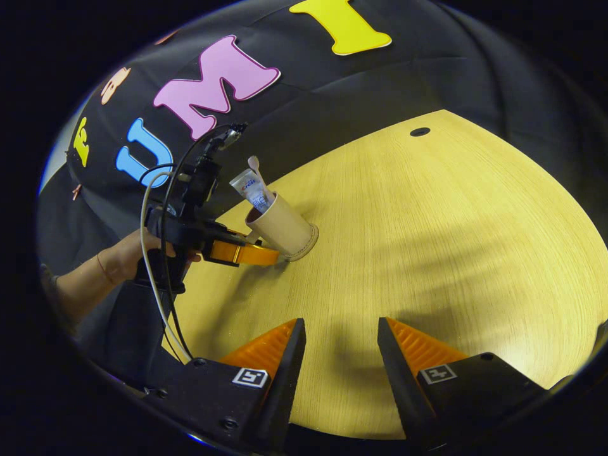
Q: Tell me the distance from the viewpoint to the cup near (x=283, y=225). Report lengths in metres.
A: 0.336 m
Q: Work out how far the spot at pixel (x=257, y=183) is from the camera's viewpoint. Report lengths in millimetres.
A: 316 mm
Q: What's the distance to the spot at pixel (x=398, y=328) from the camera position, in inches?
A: 4.6 in
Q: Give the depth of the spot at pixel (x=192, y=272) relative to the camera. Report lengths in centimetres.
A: 67.1 cm
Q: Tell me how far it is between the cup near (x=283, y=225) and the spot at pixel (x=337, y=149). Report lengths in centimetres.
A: 41.0 cm
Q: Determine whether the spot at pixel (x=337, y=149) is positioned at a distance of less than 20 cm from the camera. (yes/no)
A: No
